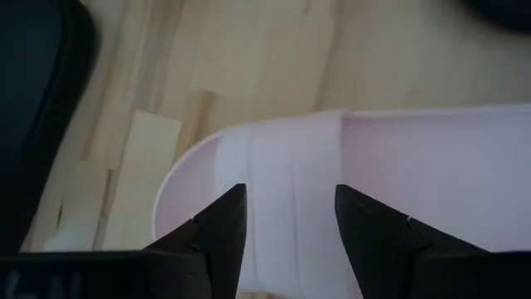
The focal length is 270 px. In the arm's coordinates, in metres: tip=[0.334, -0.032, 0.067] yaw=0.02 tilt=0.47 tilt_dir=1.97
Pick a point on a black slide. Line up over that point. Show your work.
Black slide: at (46, 27)
Spot straight below the gripper: (298, 193)
Error right in the picture ≈ -0.183 m
Error up in the picture ≈ 0.117 m
Picture right, in the arm's axes = (cos(yaw), sin(yaw)) = (cos(0.02), sin(0.02)) = (1.000, 0.020)
Picture up, in the arm's axes = (-sin(yaw), cos(yaw)) = (-0.020, 1.000)
Move = error right × picture right + error up × picture up = -0.183 × (1.000, 0.020) + 0.117 × (-0.020, 1.000) = (-0.185, 0.113) m
Target = tip + move = (0.334, -0.032) + (-0.185, 0.113) = (0.149, 0.081) m
Length of the move = √((-0.185)² + 0.113²) = 0.217 m
Lined up before moving (within 0.02 m)? 0.217 ≥ 0.02, so no
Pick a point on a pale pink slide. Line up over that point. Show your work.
Pale pink slide: at (436, 161)
Spot straight below the gripper: (298, 193)
Error right in the picture ≈ 0.084 m
Error up in the picture ≈ 0.018 m
Picture right, in the arm's axes = (cos(yaw), sin(yaw)) = (cos(0.02), sin(0.02)) = (1.000, 0.020)
Picture up, in the arm's axes = (-sin(yaw), cos(yaw)) = (-0.020, 1.000)
Move = error right × picture right + error up × picture up = 0.084 × (1.000, 0.020) + 0.018 × (-0.020, 1.000) = (0.084, 0.020) m
Target = tip + move = (0.334, -0.032) + (0.084, 0.020) = (0.418, -0.012) m
Length of the move = √(0.084² + 0.020²) = 0.086 m
Lined up before moving (within 0.02 m)? 0.086 ≥ 0.02, so no
